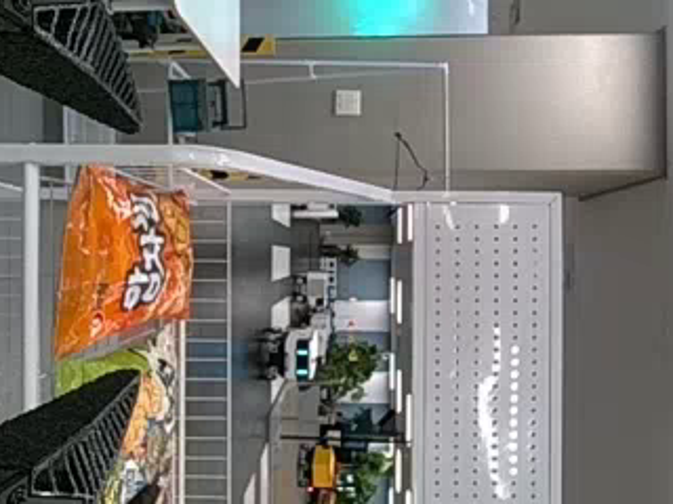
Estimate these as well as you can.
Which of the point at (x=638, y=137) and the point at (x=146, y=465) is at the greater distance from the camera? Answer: The point at (x=638, y=137)
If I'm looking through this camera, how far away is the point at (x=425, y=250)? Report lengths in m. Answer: 0.60 m
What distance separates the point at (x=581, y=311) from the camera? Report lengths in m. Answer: 2.96 m
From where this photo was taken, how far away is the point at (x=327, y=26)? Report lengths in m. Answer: 2.49 m
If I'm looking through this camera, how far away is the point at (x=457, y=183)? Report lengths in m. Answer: 2.51 m
